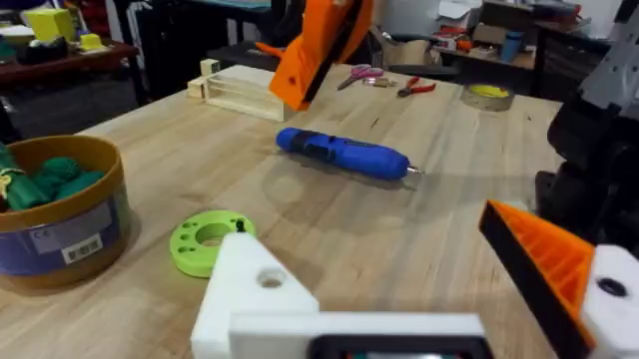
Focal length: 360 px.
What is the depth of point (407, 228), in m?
0.438
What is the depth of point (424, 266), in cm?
38.7
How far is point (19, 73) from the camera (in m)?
1.165
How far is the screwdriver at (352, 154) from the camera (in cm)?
54.5
